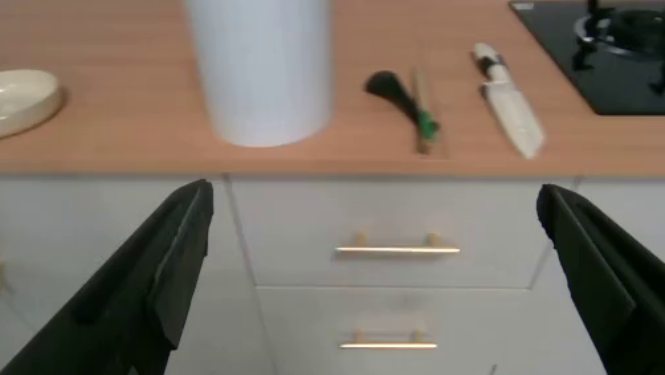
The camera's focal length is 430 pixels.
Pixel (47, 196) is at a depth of 0.47 meters.
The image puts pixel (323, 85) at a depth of 0.43 meters.
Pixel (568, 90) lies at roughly 0.50 meters from the camera.
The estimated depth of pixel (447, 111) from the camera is 0.46 meters.
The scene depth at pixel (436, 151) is 0.41 meters.
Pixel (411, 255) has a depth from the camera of 0.50 meters.
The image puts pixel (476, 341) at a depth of 0.62 meters.
